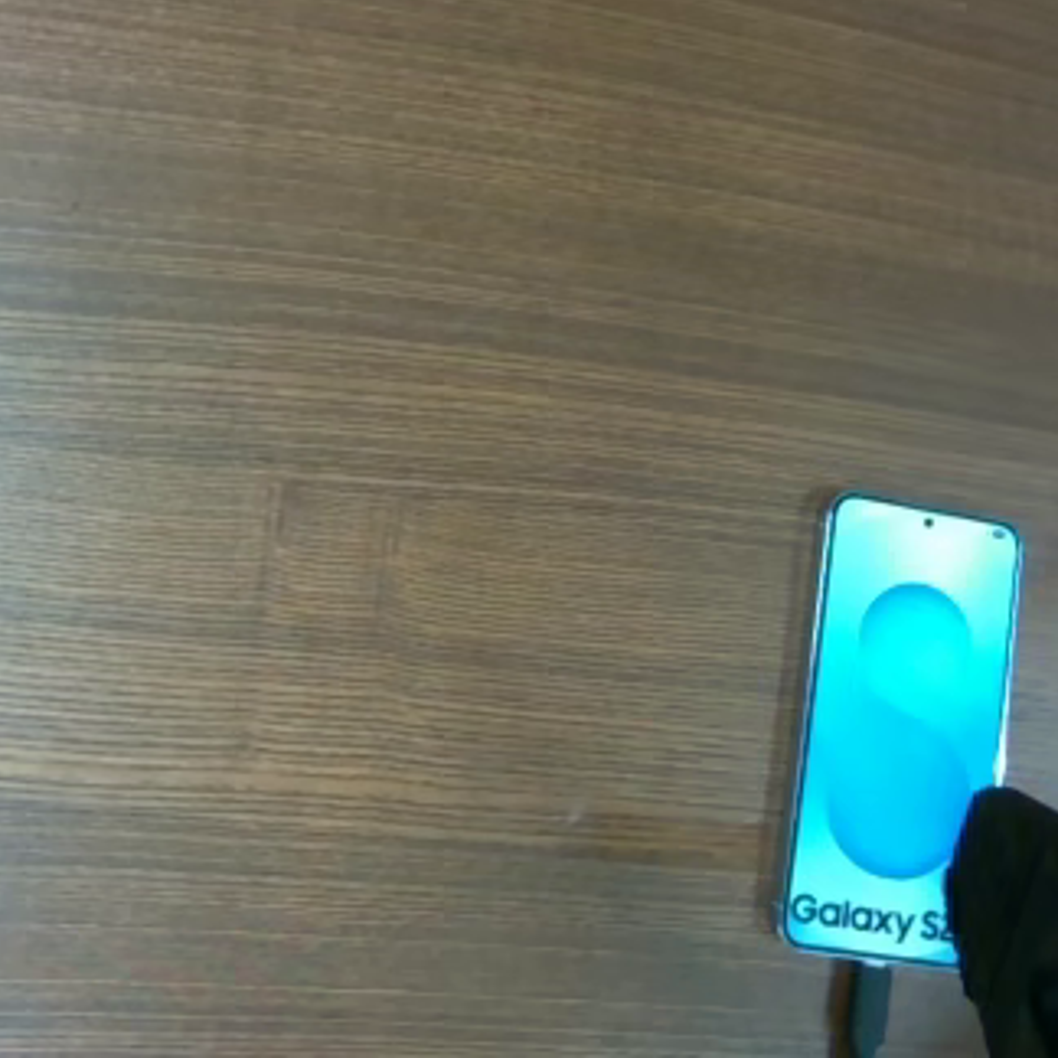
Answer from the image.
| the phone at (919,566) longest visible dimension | 5.7 in |
